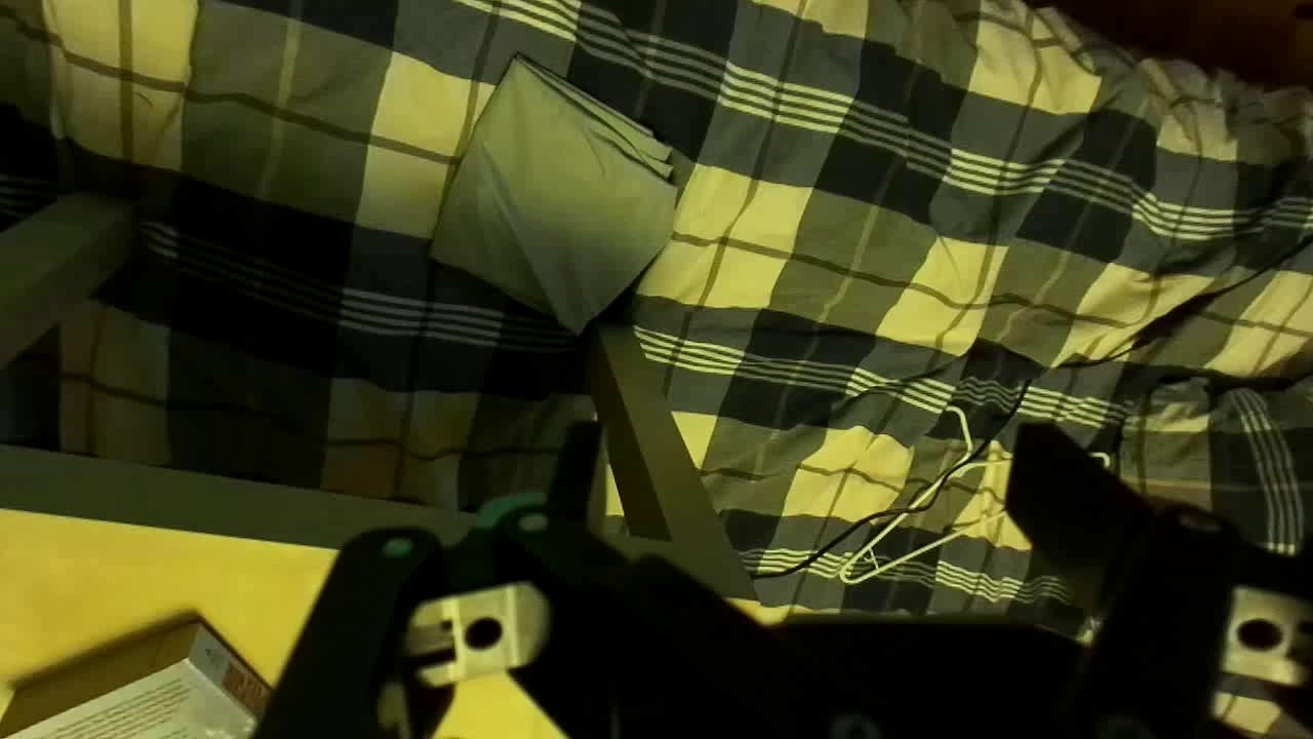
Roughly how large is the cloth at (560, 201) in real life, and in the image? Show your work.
Actual size ≈ 20.3 cm
Opposite edges: (466, 152), (657, 253)
Size in the image = sqrt((657 - 466)^2 + (253 - 152)^2) = 216 px
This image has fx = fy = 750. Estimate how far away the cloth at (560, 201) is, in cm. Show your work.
Distance from the camera = focal length * actual size / size in the image = 750 * 20.3 / 216 = 70.5 cm
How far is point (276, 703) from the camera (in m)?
0.081
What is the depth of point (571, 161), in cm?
69.3
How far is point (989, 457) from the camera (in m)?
1.043
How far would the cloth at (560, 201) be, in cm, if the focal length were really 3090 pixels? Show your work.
Distance from the camera = focal length * actual size / size in the image = 3090 * 20.3 / 216 = 290.4 cm
